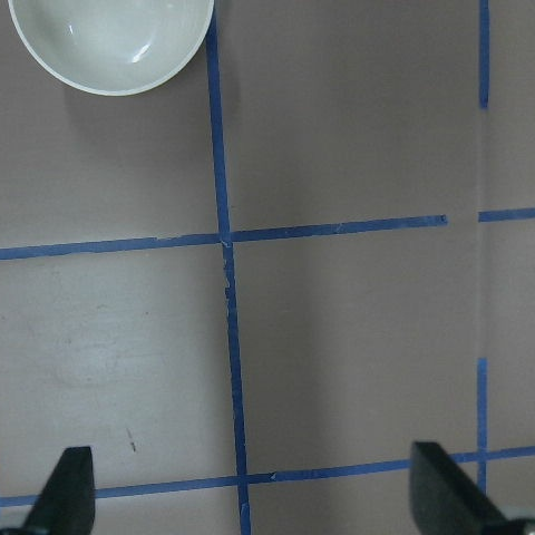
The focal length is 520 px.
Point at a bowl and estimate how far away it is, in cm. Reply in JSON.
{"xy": [107, 47], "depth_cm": 44.6}
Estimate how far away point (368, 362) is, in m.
0.499
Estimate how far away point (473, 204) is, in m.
0.482
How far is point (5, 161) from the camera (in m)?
0.457
